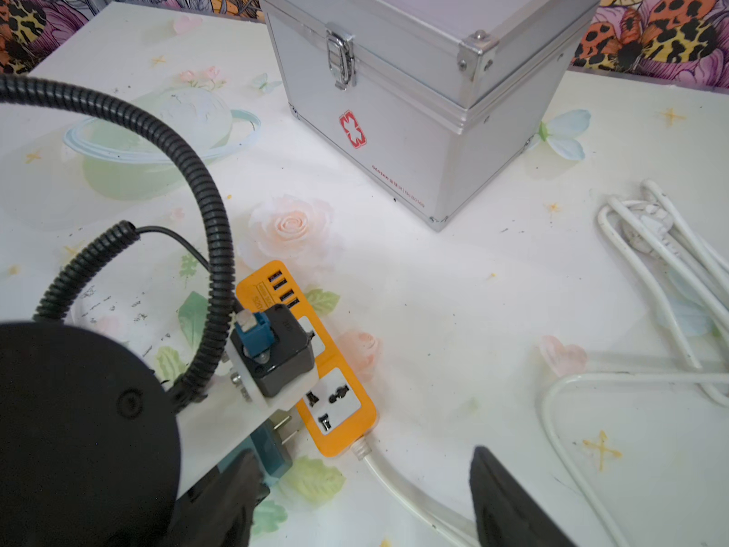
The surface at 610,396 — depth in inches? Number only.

9.5

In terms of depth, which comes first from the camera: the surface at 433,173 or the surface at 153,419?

surface at 153,419

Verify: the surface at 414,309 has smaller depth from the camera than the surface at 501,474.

no

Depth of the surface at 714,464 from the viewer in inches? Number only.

8.5

